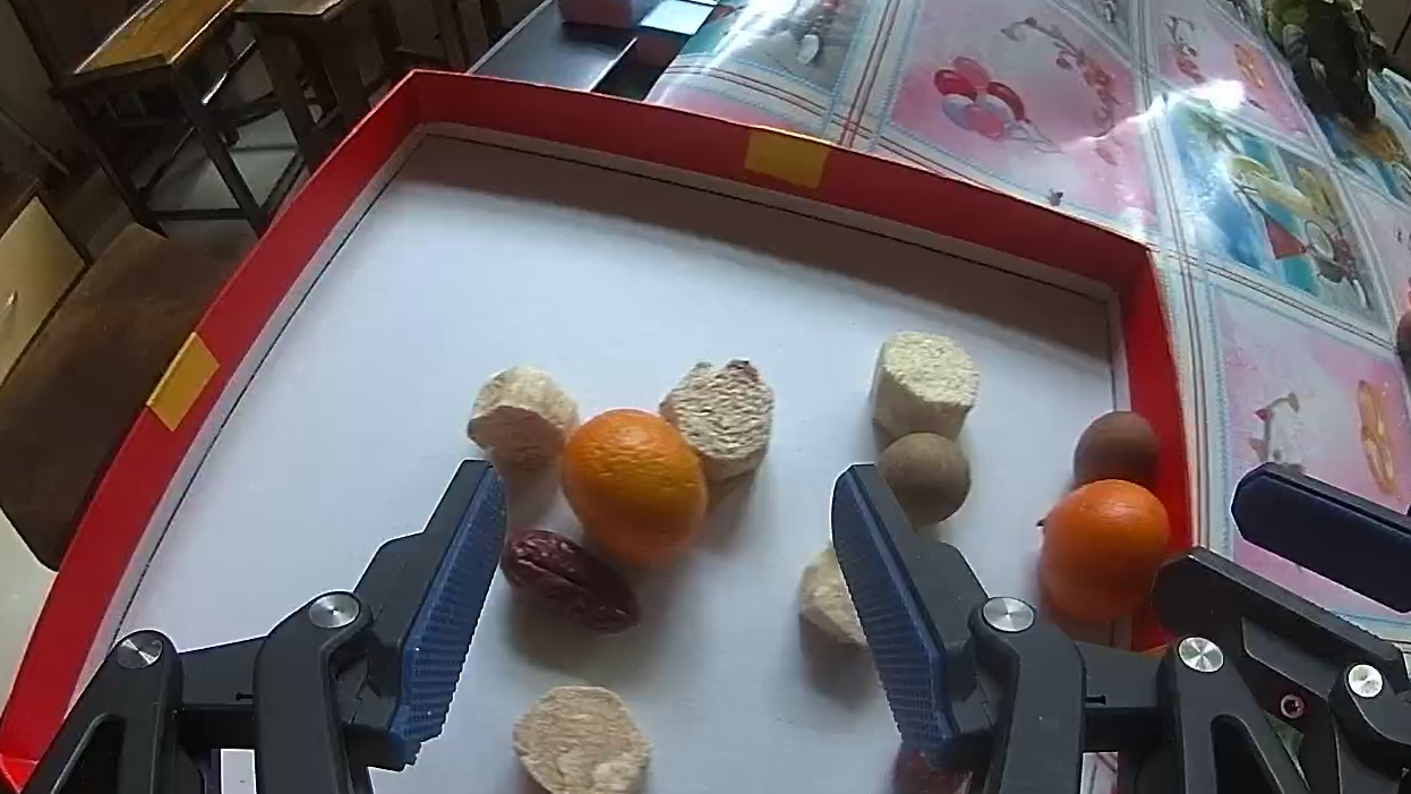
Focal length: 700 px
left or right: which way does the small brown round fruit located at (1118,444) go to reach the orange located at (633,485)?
left
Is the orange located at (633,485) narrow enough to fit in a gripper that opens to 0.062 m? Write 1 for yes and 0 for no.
1
